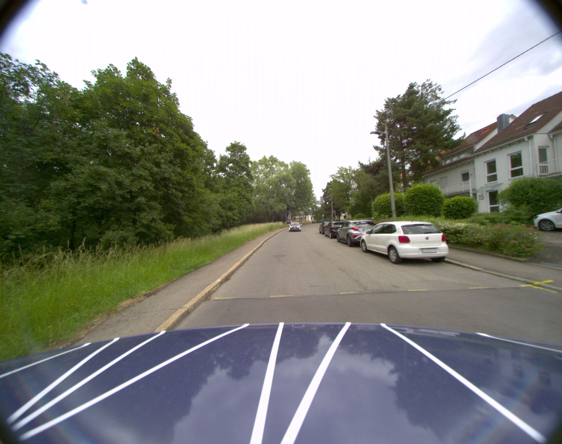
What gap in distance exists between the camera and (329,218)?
56.1ft

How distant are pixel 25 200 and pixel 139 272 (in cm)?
496

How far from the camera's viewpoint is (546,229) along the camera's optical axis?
6.34 m

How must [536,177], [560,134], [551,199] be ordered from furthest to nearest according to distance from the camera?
1. [560,134]
2. [536,177]
3. [551,199]

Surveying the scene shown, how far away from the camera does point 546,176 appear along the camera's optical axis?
11.0 metres

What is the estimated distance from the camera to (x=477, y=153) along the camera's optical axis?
61.2 ft

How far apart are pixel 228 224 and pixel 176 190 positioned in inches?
574

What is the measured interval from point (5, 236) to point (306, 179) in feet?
166

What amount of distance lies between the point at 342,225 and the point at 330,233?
1.46 m

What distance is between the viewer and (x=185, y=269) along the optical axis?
6.94 meters

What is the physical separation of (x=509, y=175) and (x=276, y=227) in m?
27.8

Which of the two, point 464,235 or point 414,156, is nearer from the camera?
point 464,235

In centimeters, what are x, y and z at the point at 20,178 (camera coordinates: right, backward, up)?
(-1012, -762, 177)

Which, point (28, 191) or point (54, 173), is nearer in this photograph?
point (28, 191)

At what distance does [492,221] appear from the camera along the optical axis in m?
6.80

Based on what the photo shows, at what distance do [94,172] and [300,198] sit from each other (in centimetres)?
4968

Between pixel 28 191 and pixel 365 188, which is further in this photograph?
pixel 365 188

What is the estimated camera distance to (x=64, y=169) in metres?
6.76

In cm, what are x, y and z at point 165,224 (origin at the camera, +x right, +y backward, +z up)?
(-634, -1072, -1)

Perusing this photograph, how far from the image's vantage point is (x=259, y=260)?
9056 millimetres

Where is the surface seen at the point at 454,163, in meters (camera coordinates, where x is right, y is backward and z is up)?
(19.88, -22.79, 7.04)

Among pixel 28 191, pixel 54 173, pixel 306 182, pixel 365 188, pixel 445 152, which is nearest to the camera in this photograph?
pixel 28 191

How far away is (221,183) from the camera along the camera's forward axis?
85.9 ft
